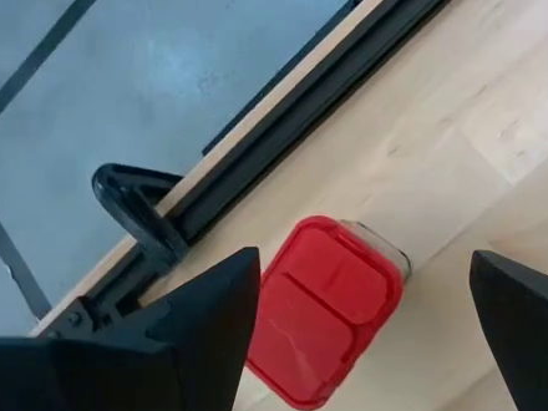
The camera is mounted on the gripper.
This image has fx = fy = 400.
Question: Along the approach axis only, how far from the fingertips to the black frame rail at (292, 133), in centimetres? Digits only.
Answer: 13.0

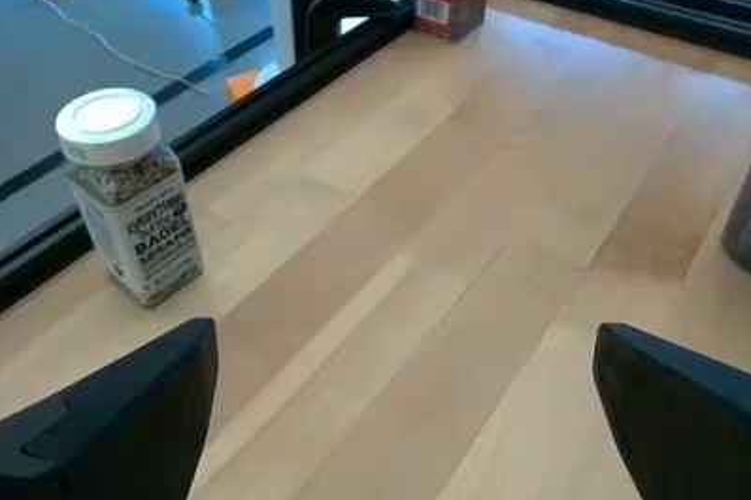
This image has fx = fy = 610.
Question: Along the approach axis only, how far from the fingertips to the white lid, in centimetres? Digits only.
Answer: 17.5

